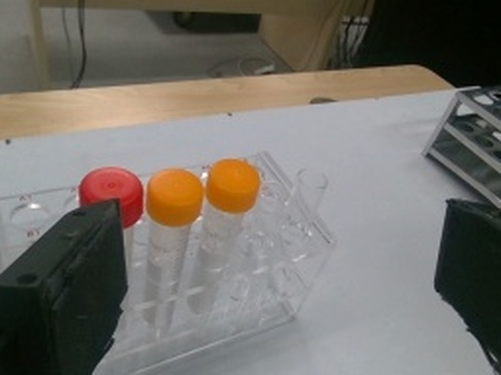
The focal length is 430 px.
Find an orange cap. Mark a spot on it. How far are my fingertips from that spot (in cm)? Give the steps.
Where the fingertips would meet: at (275, 225), depth ≈ 11.2 cm
Orange cap: at (175, 187), depth ≈ 15.4 cm
Ahead = object depth - fingertip depth = 15.4 - 11.2 = 4.2 cm
Right of the fingertips ≈ -3.2 cm
Down from the fingertips ≈ -1.3 cm
Straight-line distance = √(ahead² + right² + down²) = √(4.2² + (-3.2)² + (-1.3)²) = 5.4 cm
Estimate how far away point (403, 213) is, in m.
0.366
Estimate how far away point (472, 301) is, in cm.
8.7
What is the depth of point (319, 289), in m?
0.291
